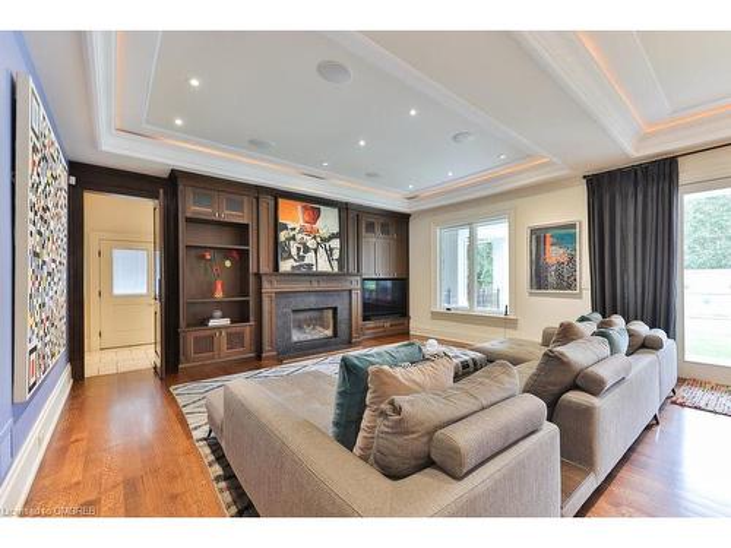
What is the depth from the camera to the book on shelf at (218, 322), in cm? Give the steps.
Edges: (206, 322), (231, 322)
True size across the line of sight ≈ 34.4 cm
Size in the image = 231 − 206 = 25 px
Focal length ≈ 330 px
Distance = focal length × true size / size in the image = 330 × 34.4 / 25 = 454.1 cm
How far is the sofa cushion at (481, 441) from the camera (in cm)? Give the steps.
Edges: (434, 464), (539, 398)
True size across the line of sight ≈ 40.3 cm
Size in the image = √((539 − 434)² + (464 − 398)²) = 124 px
Distance = focal length × true size / size in the image = 330 × 40.3 / 124 = 107.2 cm
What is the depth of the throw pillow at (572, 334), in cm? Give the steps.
Edges: (551, 339), (595, 325)
True size across the line of sight ≈ 32.0 cm
Size in the image = √((595 − 551)² + (339 − 325)²) = 46 px
Distance = focal length × true size / size in the image = 330 × 32.0 / 46 = 229.6 cm
